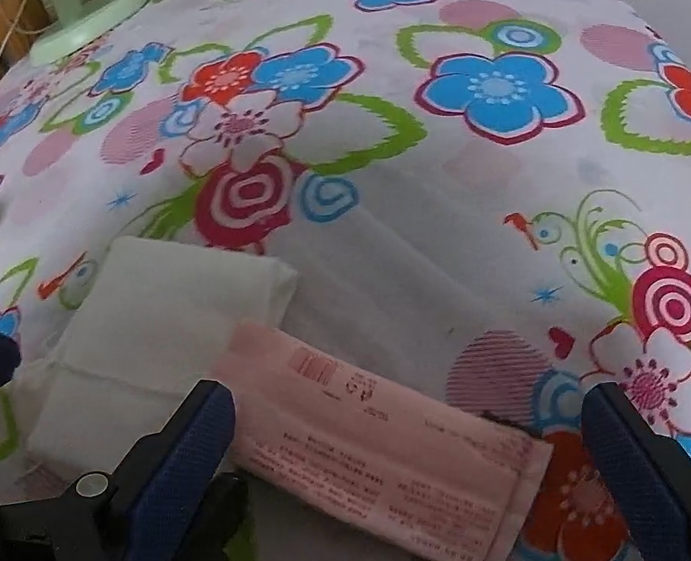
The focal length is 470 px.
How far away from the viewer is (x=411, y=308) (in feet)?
0.473

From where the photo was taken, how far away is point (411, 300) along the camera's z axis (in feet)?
0.479

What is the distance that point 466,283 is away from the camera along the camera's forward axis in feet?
0.476

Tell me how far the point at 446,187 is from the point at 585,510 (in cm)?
12.2

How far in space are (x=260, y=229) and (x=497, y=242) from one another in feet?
0.287

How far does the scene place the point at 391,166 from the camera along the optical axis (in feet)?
0.604

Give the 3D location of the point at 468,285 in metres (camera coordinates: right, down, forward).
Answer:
(0.038, 0.002, 0.144)

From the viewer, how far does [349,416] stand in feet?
0.371

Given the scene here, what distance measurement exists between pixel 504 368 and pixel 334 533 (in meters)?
0.066

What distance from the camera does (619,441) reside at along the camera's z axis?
85 mm

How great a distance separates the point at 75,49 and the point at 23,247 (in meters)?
0.339

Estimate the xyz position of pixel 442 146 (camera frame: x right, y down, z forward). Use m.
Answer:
(0.039, -0.056, 0.186)

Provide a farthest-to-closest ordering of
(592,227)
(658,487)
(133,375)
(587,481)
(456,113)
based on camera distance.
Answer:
(456,113) → (592,227) → (133,375) → (587,481) → (658,487)

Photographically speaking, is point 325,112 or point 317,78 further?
point 317,78

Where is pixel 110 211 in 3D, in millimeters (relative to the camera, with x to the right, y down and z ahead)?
(-117, -32, 210)

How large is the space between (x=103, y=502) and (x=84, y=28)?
0.536 m

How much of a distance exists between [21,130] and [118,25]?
19.2 centimetres

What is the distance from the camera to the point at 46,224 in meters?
0.218

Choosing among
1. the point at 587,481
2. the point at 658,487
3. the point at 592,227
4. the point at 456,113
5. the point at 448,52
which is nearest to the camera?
the point at 658,487

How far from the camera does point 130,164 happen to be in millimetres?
230

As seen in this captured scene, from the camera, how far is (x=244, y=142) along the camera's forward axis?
21.5 centimetres

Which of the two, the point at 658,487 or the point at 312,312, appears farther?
the point at 312,312

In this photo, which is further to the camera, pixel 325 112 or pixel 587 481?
pixel 325 112
